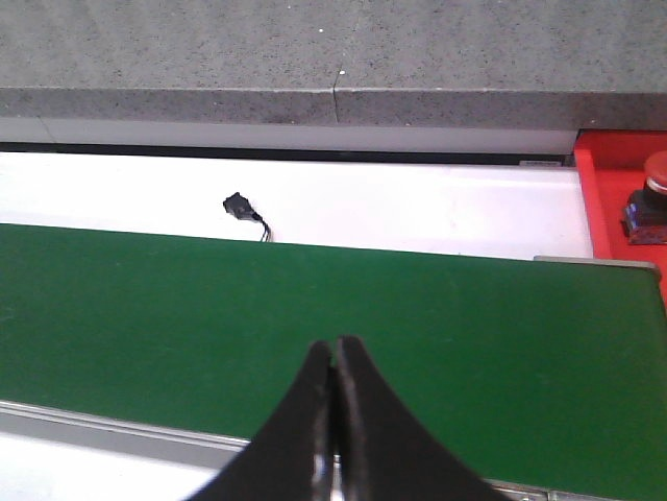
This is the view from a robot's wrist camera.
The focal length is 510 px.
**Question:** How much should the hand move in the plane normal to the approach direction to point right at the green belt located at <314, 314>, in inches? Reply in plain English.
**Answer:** Aligning the claw with the green belt located at <314, 314> in the tool frame takes 0.6 inches left and 4.0 inches down.

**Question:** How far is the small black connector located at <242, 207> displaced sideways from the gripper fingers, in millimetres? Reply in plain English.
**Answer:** Relative to the jaws, the side-to-side position of the small black connector located at <242, 207> is 94 millimetres left.

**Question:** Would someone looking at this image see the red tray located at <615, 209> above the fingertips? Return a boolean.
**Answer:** True.

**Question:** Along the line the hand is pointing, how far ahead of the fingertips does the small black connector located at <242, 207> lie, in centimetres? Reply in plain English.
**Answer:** The approach depth from the fingertips to the small black connector located at <242, 207> is about 39.0 centimetres.

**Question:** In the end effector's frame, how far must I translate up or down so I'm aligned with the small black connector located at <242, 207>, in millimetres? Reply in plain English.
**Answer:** For the arm to point straight at the small black connector located at <242, 207>, its up/down shift in the tool frame is 79 millimetres down.

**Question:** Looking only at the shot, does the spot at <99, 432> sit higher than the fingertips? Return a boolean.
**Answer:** False.

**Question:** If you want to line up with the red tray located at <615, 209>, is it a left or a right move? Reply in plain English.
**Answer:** Measured against the claw, the red tray located at <615, 209> lies right.

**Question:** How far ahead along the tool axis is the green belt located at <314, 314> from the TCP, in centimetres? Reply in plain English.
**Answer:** The forward offset of the green belt located at <314, 314> from the gripper's fingertips along the approach axis is 21.1 centimetres.

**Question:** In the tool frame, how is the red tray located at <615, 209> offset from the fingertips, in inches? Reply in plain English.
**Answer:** The TCP reaches the red tray located at <615, 209> after a tool-frame translation of 9.7 inches right, 2.6 inches down and 13.5 inches forward.

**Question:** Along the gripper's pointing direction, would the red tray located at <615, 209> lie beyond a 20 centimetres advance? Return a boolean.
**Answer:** True

